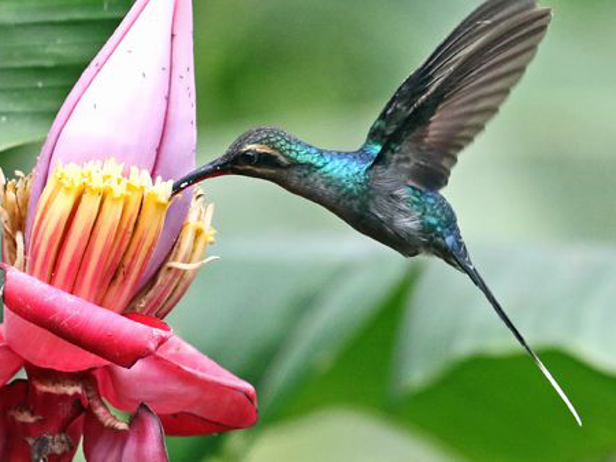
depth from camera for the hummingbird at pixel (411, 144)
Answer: 448 mm.
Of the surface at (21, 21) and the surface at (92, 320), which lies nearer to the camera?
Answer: The surface at (92, 320).
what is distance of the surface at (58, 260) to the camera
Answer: 386 mm.
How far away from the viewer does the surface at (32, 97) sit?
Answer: 419 mm.
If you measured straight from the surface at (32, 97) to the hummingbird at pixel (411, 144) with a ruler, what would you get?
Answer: 91 mm.
